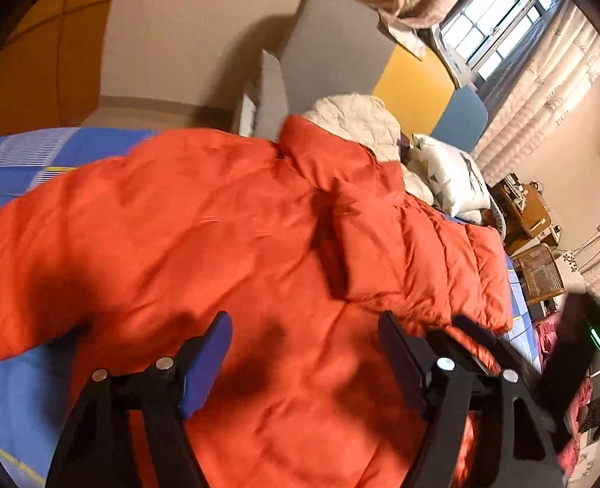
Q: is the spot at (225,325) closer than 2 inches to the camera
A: Nope
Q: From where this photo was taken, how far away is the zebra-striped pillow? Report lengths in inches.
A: I can't answer that: there isn't a zebra-striped pillow in the photo.
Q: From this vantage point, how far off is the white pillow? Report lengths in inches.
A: Around 28.5 inches
